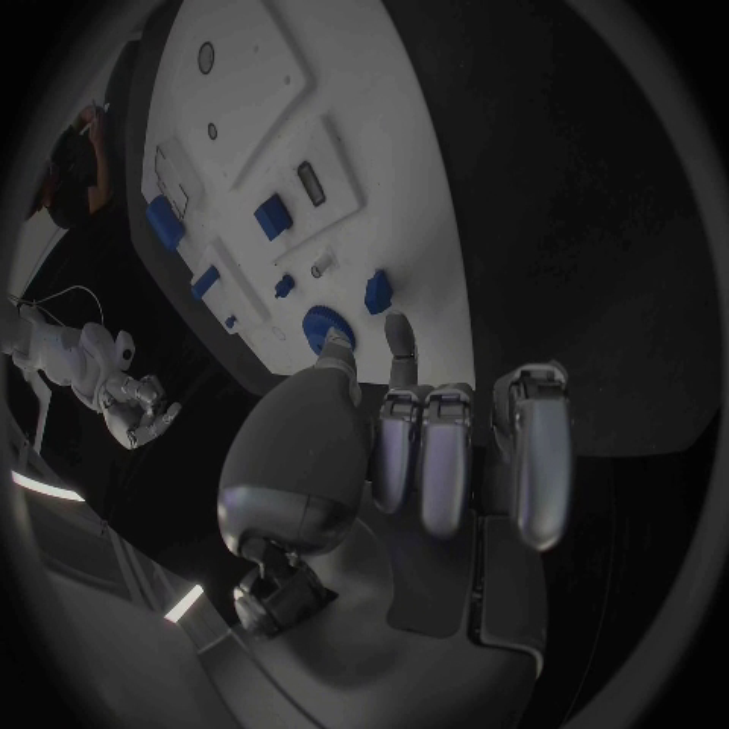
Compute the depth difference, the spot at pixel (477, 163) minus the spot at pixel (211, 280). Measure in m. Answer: I'd say -0.125 m.
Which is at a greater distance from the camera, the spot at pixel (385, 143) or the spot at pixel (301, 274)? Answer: The spot at pixel (301, 274) lies farther out.
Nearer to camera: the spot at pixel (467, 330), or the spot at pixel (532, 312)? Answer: The closer one is the spot at pixel (532, 312).
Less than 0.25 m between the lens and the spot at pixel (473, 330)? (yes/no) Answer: Yes.
